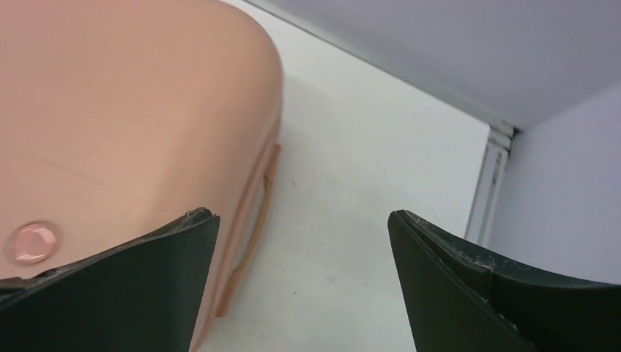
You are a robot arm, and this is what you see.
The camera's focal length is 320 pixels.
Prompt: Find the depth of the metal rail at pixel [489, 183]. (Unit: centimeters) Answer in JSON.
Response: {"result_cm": 56.5}

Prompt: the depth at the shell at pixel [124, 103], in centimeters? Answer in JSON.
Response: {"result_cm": 24.3}

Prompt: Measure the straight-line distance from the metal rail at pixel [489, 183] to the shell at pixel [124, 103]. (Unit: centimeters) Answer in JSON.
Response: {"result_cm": 57.1}

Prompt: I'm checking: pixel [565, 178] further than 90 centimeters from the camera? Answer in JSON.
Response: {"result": false}

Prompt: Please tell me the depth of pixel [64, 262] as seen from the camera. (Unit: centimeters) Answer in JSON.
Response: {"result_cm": 20.2}

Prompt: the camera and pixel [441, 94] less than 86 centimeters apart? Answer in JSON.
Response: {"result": true}

